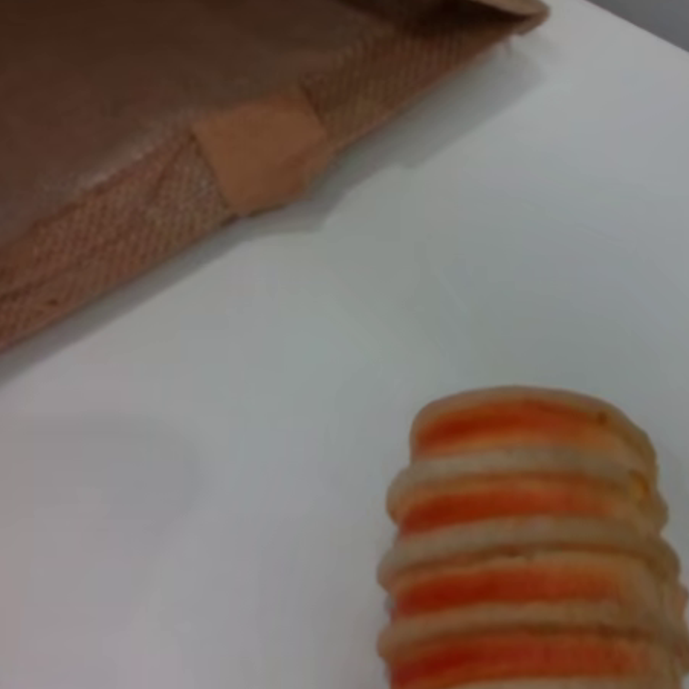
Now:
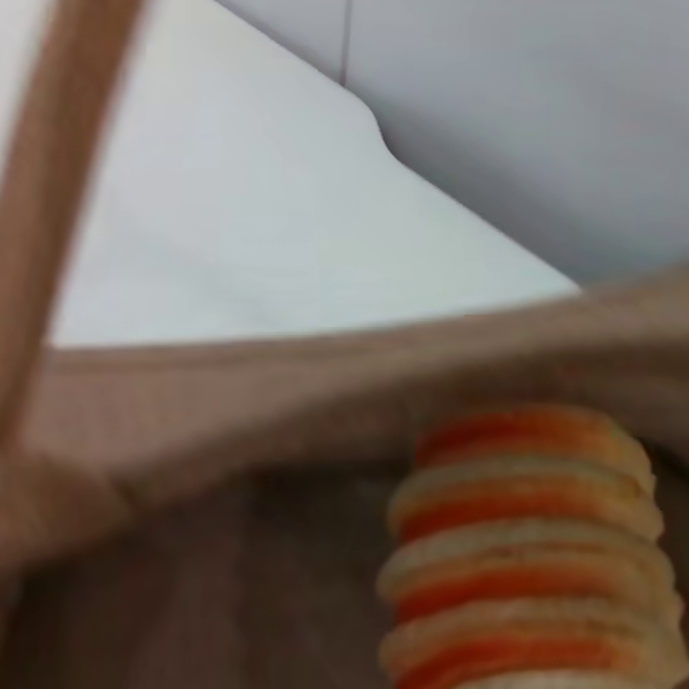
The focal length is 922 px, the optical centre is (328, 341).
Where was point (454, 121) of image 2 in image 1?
out of view
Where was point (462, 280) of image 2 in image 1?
out of view
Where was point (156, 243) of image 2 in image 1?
out of view
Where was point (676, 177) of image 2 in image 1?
out of view
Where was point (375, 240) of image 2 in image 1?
out of view
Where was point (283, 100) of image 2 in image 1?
out of view
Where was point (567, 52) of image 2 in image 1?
out of view
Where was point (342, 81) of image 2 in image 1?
out of view
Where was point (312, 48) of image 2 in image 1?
out of view
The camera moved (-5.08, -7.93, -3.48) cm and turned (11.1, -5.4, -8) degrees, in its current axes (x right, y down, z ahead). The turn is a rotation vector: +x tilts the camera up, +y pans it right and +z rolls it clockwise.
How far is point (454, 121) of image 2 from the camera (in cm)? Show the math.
In image 1: out of view, so can't triangulate
Depth ≈ 50.1 cm
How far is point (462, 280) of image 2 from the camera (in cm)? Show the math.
In image 1: out of view, so can't triangulate
Depth ≈ 43.6 cm
